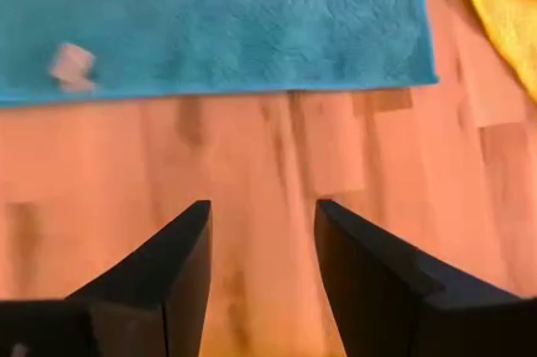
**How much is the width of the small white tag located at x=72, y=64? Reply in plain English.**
Something like 2.4 cm.

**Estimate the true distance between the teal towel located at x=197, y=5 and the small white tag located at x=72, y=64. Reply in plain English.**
Just about 8.9 cm.

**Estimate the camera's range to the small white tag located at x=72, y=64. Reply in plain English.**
About 24.9 cm from the camera.

